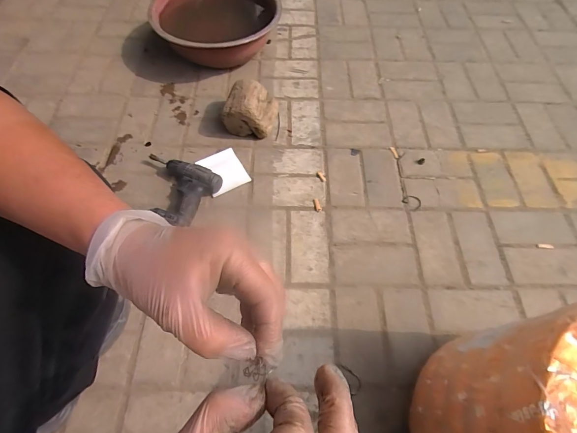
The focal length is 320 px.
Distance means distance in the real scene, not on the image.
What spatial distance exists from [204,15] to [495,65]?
116.3cm

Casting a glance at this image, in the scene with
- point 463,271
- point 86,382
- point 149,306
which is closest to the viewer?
point 149,306

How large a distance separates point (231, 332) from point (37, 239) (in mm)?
276

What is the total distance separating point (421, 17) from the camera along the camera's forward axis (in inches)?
46.89

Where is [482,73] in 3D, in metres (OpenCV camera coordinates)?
(0.639, -0.470, 1.038)

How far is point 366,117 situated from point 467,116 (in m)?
0.307

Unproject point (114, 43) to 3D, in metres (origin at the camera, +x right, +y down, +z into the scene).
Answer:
(-0.609, -0.606, 1.109)

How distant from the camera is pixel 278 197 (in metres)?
0.809

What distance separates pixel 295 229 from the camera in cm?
76.6

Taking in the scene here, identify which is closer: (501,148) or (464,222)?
(464,222)

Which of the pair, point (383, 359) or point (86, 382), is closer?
point (86, 382)

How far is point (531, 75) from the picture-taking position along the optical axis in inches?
40.58

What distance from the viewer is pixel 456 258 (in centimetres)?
72.8

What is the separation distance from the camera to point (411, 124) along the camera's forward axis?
36.21 inches

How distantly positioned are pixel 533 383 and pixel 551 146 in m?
0.844

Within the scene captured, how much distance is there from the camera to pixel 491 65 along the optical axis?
1.055 meters

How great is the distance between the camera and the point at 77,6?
125.9 cm

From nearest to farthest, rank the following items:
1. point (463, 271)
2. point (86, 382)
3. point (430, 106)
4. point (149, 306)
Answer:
point (149, 306) < point (86, 382) < point (463, 271) < point (430, 106)

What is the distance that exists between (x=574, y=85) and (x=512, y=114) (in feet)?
0.906

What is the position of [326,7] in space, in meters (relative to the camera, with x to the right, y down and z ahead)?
(0.150, -0.826, 1.251)

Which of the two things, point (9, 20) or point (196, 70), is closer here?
point (196, 70)

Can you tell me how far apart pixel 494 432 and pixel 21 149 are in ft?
1.718

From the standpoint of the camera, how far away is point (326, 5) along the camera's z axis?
4.130ft
